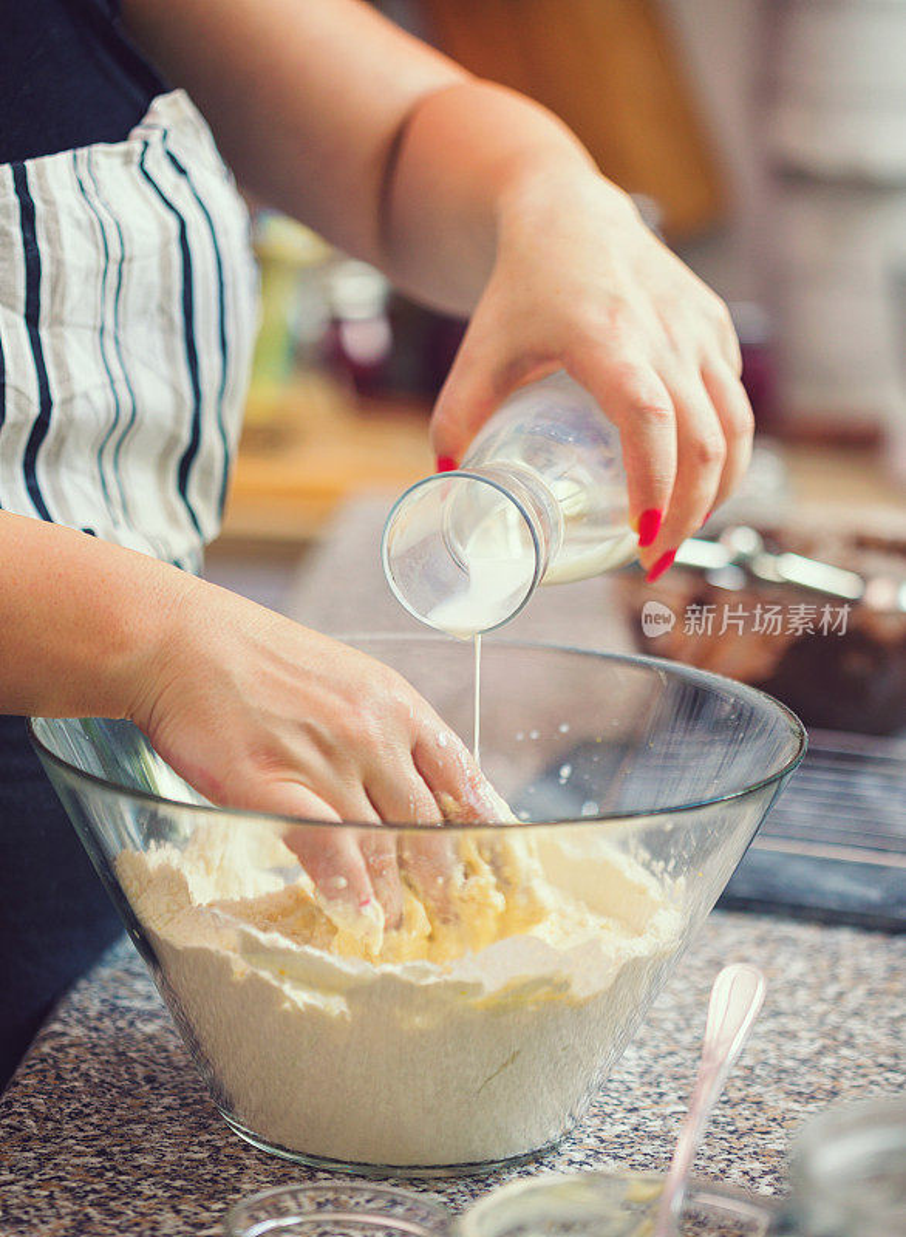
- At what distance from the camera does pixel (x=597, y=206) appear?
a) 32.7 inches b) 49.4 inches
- a
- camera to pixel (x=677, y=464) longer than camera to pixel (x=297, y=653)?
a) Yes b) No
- a
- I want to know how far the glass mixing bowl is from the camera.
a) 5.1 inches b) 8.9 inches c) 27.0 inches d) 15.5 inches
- c
